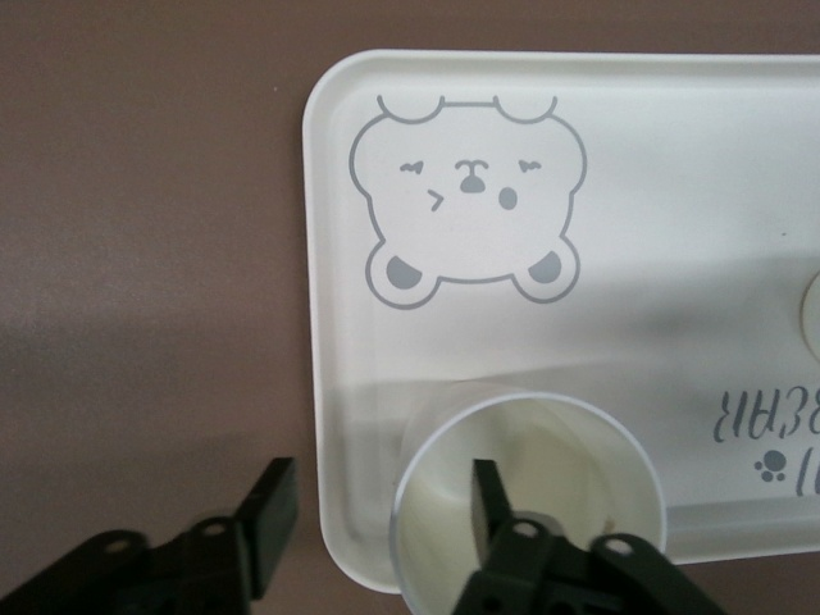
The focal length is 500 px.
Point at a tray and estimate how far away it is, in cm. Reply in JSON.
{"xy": [591, 227], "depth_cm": 21.7}
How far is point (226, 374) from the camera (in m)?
0.20
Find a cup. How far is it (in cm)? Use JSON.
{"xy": [573, 467], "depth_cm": 18.8}
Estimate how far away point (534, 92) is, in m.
0.21
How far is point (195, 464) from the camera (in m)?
0.20
